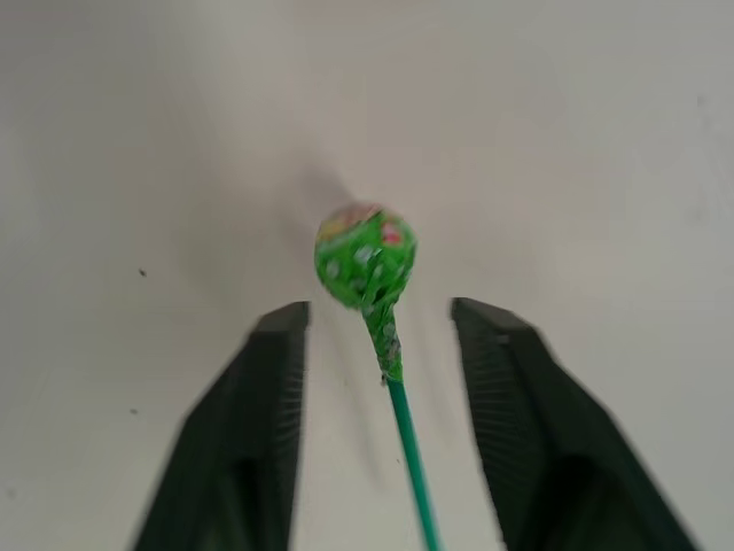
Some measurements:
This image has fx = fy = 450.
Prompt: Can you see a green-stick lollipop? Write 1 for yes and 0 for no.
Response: 1

